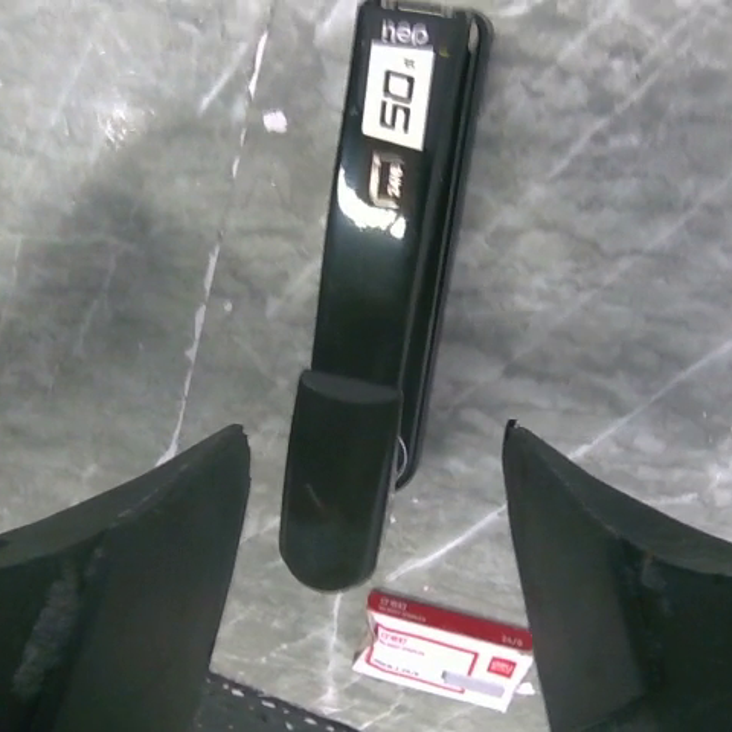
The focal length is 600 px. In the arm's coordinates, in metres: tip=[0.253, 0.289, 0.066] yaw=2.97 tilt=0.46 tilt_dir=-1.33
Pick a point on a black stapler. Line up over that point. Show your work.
Black stapler: at (418, 52)
Spot straight below the gripper: (375, 437)
Gap right in the picture ≈ 0.008 m
Gap up in the picture ≈ 0.086 m
Picture right, in the arm's axes = (cos(yaw), sin(yaw)) = (cos(2.97), sin(2.97)) = (-0.985, 0.171)
Picture up, in the arm's axes = (-sin(yaw), cos(yaw)) = (-0.171, -0.985)
Move = gap right × picture right + gap up × picture up = 0.008 × (-0.985, 0.171) + 0.086 × (-0.171, -0.985) = (-0.023, -0.083) m
New position = tip + move = (0.253, 0.289) + (-0.023, -0.083) = (0.230, 0.206) m
Distance to move = √((-0.023)² + (-0.083)²) = 0.086 m
Lined up to begin with (within 0.02 m)? 0.086 ≥ 0.02, so no
